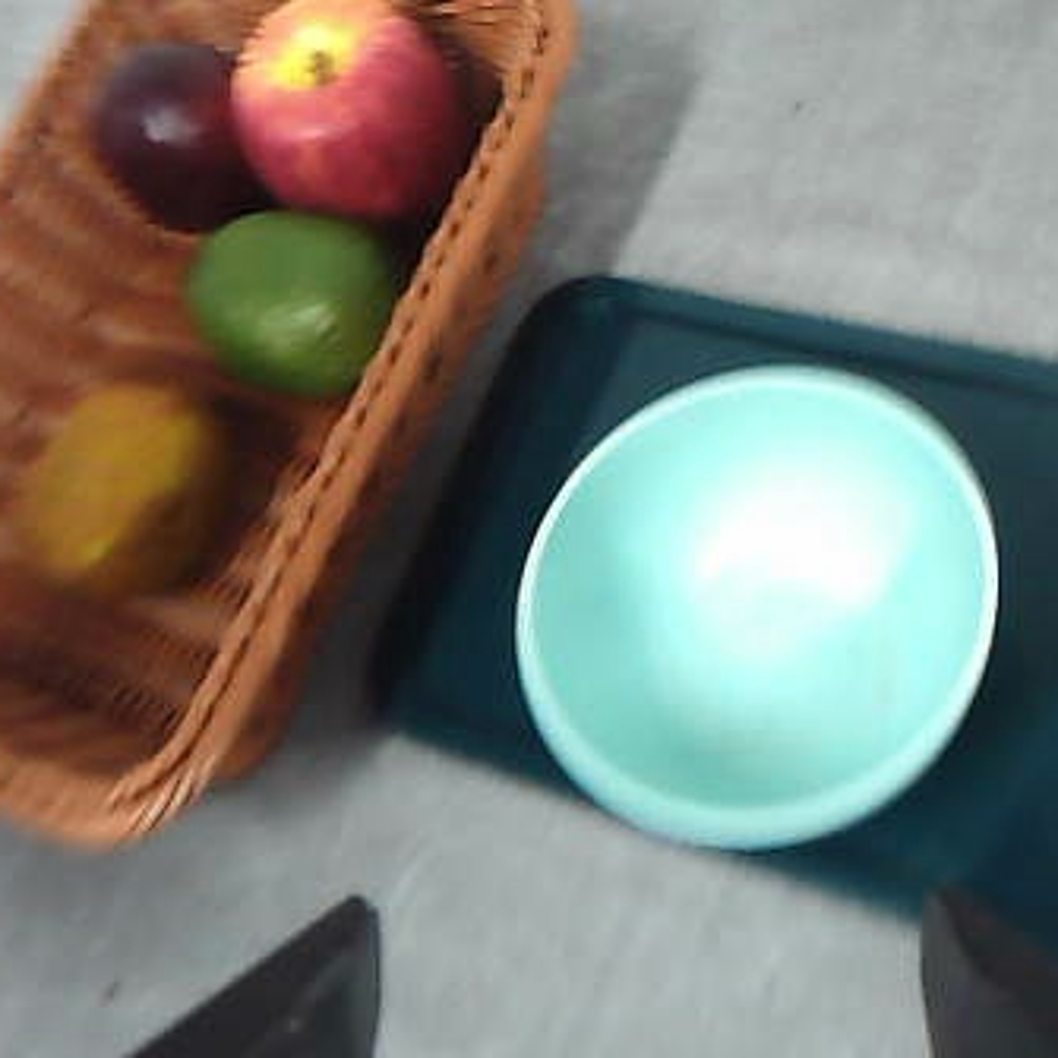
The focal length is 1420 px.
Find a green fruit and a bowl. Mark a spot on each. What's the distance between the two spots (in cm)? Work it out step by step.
Green fruit: at (292, 295), depth: about 42.8 cm
Bowl: at (756, 611), depth: about 40.3 cm
Offset in the image plane: about 16.7 cm
Depth offset = 42.8 - 40.3 = 2.5 cm
Straight-line distance = sqrt(offset in the image plane^2 + depth offset^2) = sqrt(16.7^2 + 2.5^2) = 16.9 cm
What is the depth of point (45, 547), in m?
0.429
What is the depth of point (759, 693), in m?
0.396
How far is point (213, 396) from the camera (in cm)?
49.0
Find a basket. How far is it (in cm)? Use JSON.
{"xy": [83, 715], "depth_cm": 44.8}
